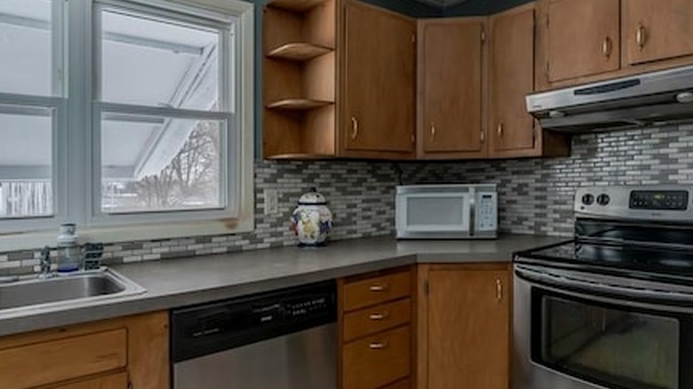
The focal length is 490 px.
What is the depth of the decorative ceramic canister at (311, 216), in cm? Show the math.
Edges: (311, 187), (311, 246)
Real size ≈ 30.4 cm
Size in the image = 246 - 187 = 59 px
Distance from the camera = focal length · real size / size in the image = 490 · 30.4 / 59 = 252.5 cm
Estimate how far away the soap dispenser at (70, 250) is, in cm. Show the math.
Edges: (69, 222), (68, 271)
Real size ≈ 18.9 cm
Size in the image = √((69 - 68)² + (271 - 222)²) = 49 px
Distance from the camera = focal length · real size / size in the image = 490 · 18.9 / 49 = 189.0 cm
